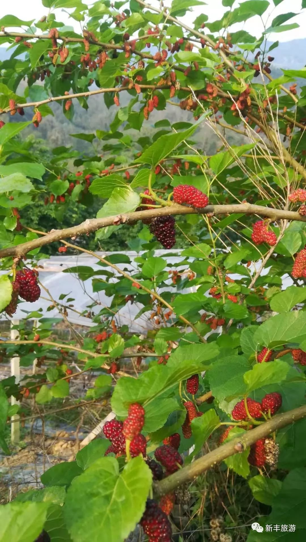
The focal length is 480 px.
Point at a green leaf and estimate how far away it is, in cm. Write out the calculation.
Position in the image: (151, 384)
Endpoints: (112, 404), (202, 361)
Size in the image = sqrt((202 - 112)^2 + (404 - 361)^2) = 100 px
Physical size: about 8.0 cm
Depth = focal length * physical size / size in the image = 480 * 8.0 / 100 = 38.4 cm
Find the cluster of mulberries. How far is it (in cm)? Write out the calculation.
Position in the image: (127, 433)
Endpoints: (117, 455), (138, 403)
Size in the image = sqrt((138 - 117)^2 + (455 - 403)^2) = 56 px
Physical size: about 4.5 cm
Depth = focal length * physical size / size in the image = 480 * 4.5 / 56 = 38.6 cm
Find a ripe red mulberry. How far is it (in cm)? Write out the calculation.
Position in the image: (134, 421)
Endpoints: (128, 439), (138, 403)
Size in the image = sqrt((138 - 128)^2 + (439 - 403)^2) = 37 px
Physical size: about 3.0 cm
Depth = focal length * physical size / size in the image = 480 * 3.0 / 37 = 38.9 cm
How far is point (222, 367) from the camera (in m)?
0.571
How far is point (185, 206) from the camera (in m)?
0.570
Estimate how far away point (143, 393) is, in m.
0.386
